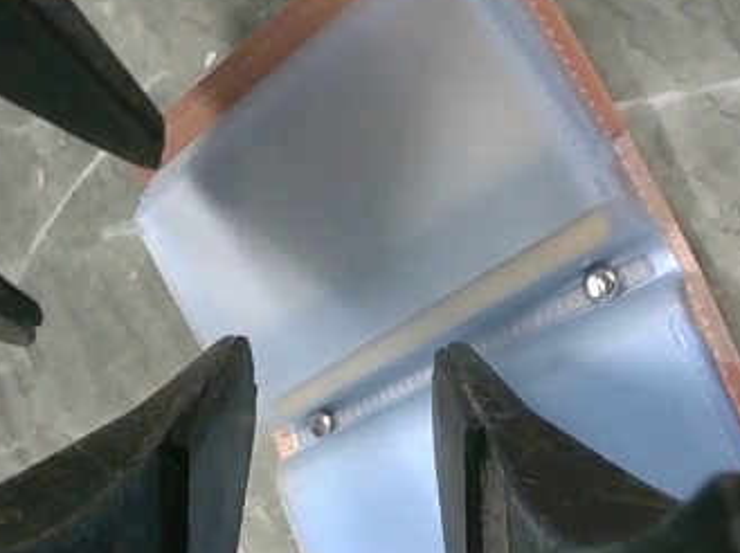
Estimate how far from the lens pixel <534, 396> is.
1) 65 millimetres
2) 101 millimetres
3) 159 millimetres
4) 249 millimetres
3) 159 millimetres
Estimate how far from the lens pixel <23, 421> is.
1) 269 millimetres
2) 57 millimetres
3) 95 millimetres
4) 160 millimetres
1) 269 millimetres
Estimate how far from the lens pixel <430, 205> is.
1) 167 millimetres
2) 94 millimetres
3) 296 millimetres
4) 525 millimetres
1) 167 millimetres
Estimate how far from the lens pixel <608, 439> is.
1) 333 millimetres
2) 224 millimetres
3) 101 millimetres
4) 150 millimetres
4) 150 millimetres
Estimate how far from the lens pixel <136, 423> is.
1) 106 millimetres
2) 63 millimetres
1) 106 millimetres
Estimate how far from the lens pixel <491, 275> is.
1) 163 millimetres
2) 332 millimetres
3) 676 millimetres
1) 163 millimetres
